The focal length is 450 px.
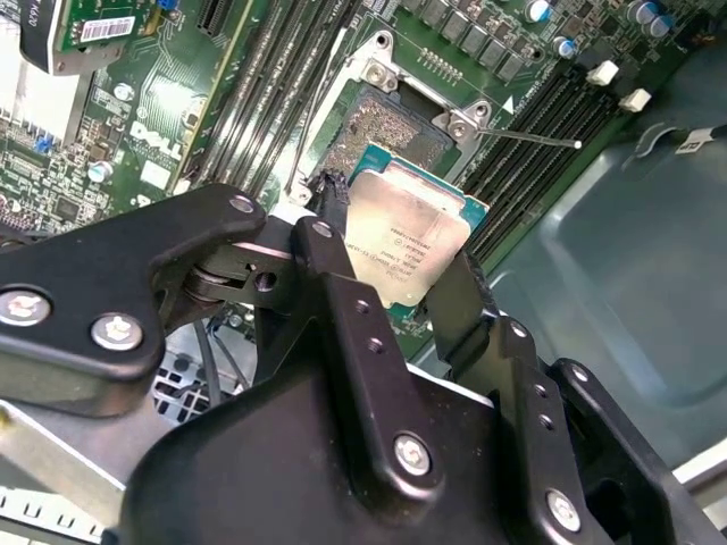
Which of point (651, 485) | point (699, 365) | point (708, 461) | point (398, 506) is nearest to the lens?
point (398, 506)

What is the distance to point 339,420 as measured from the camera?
7.1 centimetres

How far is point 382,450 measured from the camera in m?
0.061

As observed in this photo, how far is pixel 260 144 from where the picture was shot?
0.222 m

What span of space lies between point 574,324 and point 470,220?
0.249ft

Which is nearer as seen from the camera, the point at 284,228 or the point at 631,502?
the point at 631,502

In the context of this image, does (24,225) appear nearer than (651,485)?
No

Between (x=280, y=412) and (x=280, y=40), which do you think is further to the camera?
(x=280, y=40)

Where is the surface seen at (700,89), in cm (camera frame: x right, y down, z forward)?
(14.1, -7.5, 18.6)

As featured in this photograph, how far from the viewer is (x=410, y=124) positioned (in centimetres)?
21.6

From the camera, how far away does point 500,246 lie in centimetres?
25.1

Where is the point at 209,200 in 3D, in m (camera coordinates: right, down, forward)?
(-0.035, -0.016, 0.103)

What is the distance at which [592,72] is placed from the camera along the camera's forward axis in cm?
19.2

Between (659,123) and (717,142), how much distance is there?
0.033 metres

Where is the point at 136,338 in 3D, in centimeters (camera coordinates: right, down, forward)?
(-3.2, 1.0, 6.3)

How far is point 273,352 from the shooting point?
10.3 cm

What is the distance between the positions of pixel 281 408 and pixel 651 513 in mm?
74

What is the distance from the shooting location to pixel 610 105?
0.200 meters

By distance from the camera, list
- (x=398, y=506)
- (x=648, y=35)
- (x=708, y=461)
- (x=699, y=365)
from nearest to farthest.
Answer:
(x=398, y=506) < (x=708, y=461) < (x=699, y=365) < (x=648, y=35)

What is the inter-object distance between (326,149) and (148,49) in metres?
0.092

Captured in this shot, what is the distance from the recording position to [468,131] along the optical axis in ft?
0.699

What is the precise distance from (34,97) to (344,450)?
23.0 cm

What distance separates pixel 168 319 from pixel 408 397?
0.055 m
